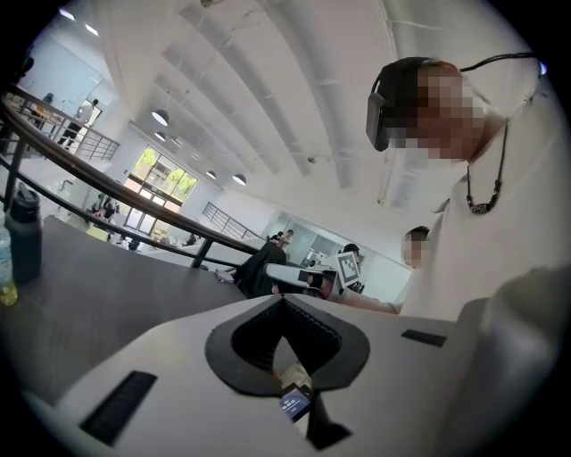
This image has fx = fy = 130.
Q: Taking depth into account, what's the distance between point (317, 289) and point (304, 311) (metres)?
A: 0.193
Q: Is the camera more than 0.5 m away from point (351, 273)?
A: No
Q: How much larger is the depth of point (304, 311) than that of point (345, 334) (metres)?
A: 0.026
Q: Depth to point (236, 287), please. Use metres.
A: 0.896
